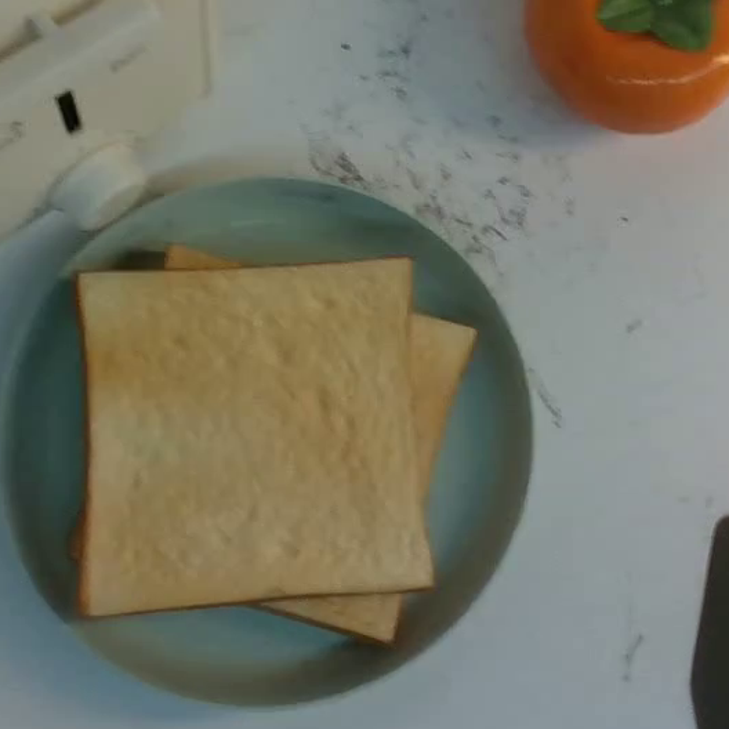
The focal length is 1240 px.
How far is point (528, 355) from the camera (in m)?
0.45
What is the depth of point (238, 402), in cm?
39.6
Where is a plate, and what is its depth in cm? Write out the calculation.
Location: (224, 655)
Opposite edges: (0, 442), (530, 442)
Apparent span = 530 - 0 = 530 px
True span ≈ 17.7 cm
Distance = focal length × true span / apparent span = 1240 × 17.7 / 530 = 41.4 cm
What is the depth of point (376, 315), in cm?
40.8
